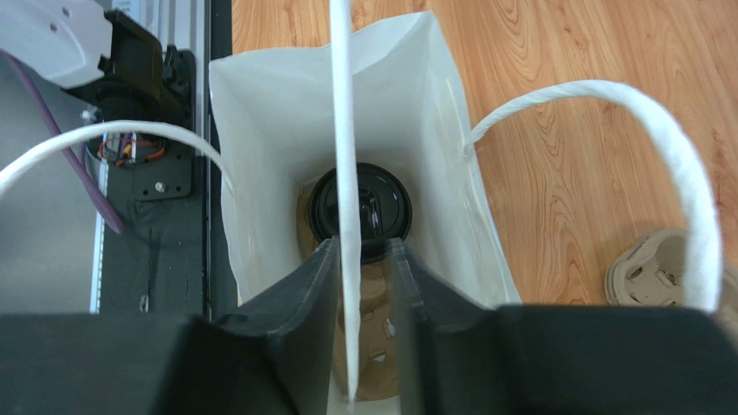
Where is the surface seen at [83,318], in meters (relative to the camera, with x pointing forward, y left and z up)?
(0.034, 0.026, -0.010)

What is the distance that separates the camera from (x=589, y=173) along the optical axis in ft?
1.418

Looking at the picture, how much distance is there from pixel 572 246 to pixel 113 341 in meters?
0.460

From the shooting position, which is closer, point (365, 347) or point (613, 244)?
point (365, 347)

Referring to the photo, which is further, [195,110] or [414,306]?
[195,110]

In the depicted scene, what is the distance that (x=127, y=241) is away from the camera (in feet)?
1.419

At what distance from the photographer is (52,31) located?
0.272 metres

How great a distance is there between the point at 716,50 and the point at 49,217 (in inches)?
33.43

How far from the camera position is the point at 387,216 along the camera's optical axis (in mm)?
308

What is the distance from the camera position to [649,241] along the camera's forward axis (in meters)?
0.353

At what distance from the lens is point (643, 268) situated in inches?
15.09

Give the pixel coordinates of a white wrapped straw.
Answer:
(343, 129)

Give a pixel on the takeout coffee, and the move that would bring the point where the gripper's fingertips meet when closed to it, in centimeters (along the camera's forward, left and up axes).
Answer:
(374, 200), offset (16.1, -0.9, 2.1)

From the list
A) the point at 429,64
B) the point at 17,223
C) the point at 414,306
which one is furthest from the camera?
the point at 17,223

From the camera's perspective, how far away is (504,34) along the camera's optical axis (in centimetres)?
47.9

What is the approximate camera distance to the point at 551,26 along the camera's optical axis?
479mm

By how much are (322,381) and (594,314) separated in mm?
83

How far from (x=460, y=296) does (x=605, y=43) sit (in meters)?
0.528

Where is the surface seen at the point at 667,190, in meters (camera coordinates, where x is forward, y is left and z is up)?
(0.423, -0.349, 0.018)
